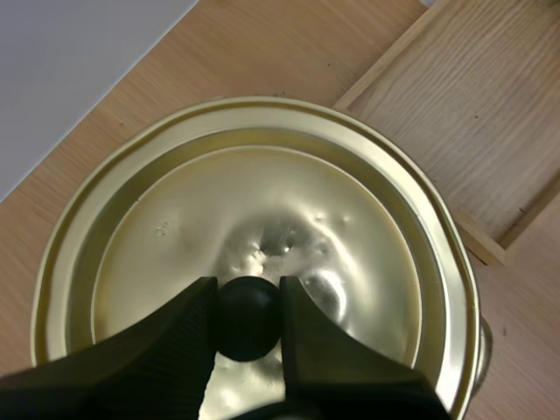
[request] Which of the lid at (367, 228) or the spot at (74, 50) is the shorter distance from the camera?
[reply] lid at (367, 228)
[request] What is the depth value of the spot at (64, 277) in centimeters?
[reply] 13.1
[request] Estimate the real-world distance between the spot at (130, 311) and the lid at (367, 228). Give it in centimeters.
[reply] 10.6
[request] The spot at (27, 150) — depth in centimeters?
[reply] 26.8
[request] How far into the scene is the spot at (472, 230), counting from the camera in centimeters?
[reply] 22.9
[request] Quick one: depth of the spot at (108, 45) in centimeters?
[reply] 27.5
